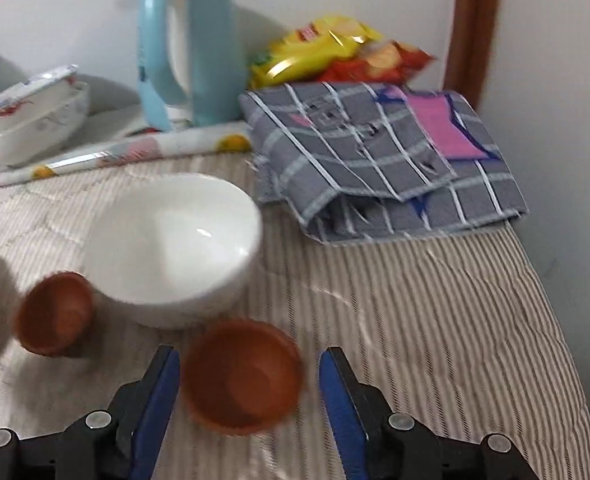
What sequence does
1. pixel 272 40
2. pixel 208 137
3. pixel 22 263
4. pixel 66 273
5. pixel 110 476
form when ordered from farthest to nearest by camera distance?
1. pixel 272 40
2. pixel 208 137
3. pixel 22 263
4. pixel 66 273
5. pixel 110 476

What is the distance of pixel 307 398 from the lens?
20.0cm

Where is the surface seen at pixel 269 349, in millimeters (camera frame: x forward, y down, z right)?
(202, 66, -15)

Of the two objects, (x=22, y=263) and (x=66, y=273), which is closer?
(x=66, y=273)

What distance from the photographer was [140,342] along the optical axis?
21.8 cm

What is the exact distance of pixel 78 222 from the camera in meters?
0.300

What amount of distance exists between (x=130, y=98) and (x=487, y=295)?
1.845 ft

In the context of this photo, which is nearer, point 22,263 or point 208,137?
point 22,263

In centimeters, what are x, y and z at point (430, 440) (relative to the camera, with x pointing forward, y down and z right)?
(6.5, 4.4, 3.2)

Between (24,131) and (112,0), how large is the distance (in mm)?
244

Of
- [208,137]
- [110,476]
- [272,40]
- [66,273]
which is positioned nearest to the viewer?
[110,476]

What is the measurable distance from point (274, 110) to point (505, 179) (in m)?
0.241

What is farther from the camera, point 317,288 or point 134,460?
point 317,288

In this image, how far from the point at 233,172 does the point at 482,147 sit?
0.891ft

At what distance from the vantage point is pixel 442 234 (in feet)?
0.999

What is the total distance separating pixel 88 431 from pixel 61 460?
11 mm

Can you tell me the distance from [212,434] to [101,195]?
275 millimetres

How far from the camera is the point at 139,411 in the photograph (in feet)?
0.233

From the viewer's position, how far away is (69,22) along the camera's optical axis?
1.217 ft

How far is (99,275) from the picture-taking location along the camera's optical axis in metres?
0.195

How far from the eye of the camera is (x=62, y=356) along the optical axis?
0.662ft

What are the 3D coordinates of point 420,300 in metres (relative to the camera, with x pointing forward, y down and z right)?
(0.254, 0.045, 0.099)

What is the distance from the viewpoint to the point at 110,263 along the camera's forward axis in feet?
0.708
